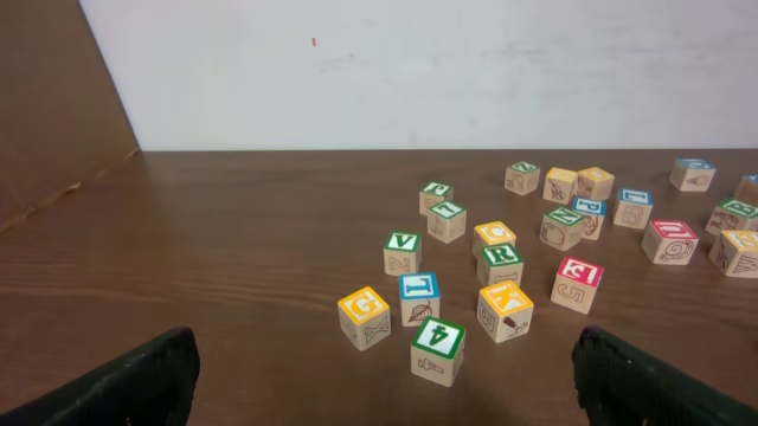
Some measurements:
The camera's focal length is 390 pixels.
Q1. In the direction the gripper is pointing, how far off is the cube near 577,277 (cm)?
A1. Still 18.0 cm.

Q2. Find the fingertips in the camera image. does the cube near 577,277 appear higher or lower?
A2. In the camera image, the cube near 577,277 appears higher than the fingertips.

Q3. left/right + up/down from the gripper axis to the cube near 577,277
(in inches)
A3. Move 6.1 in to the right and 4.2 in down.

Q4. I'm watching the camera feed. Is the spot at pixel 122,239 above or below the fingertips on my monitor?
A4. In the shot, the spot at pixel 122,239 is above the fingertips.

